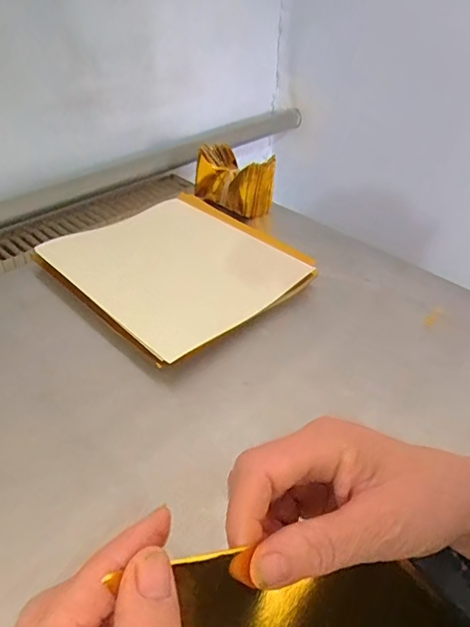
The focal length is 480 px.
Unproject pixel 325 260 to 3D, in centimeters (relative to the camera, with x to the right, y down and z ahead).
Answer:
(11.2, -6.6, 59.0)

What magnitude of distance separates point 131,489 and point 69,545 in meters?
0.055

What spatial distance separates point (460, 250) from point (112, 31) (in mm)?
711

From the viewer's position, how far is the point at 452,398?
17.15 inches

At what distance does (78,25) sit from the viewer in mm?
595

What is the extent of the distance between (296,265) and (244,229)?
0.303 ft

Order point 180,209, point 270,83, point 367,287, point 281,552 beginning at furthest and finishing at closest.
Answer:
point 270,83, point 180,209, point 367,287, point 281,552

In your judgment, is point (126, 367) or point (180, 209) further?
point (180, 209)

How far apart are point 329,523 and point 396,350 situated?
1.011 ft

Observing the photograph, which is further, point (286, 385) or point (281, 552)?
point (286, 385)

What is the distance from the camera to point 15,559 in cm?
31.6

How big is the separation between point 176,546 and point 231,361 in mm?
175

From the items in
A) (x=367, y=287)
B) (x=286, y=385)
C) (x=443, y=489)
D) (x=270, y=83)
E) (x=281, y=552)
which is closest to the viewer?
(x=281, y=552)

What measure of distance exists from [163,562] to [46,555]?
0.207m

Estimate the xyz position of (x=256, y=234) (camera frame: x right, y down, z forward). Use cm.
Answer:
(2.6, -9.7, 58.5)

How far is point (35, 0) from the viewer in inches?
21.90

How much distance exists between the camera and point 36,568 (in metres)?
0.312

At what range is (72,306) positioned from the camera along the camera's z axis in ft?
1.740

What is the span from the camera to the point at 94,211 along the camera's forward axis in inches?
27.07

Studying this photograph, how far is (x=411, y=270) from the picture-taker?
57.7 cm

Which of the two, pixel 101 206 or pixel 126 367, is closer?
pixel 126 367

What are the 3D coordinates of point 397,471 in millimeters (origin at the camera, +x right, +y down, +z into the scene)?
(76, 73, 220)

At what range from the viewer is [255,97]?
907 mm
